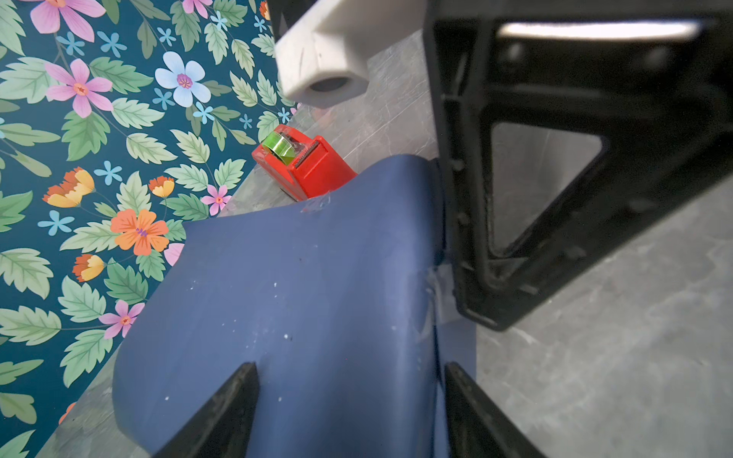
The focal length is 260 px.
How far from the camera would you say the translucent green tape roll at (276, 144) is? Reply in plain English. The range from the camera to the translucent green tape roll at (276, 144) is 296 millimeters.
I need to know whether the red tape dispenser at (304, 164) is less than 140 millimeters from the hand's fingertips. No
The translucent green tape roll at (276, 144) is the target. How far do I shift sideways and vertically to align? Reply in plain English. The horizontal and vertical correction to target the translucent green tape roll at (276, 144) is 84 millimeters to the left and 39 millimeters up.
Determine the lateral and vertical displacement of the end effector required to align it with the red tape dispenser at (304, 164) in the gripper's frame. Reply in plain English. The sideways and vertical offset from the gripper's axis to the red tape dispenser at (304, 164) is 42 millimeters to the left and 32 millimeters up.
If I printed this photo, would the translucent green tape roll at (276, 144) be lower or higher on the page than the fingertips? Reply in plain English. The translucent green tape roll at (276, 144) is higher in the photo.
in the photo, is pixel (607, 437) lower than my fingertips Yes.
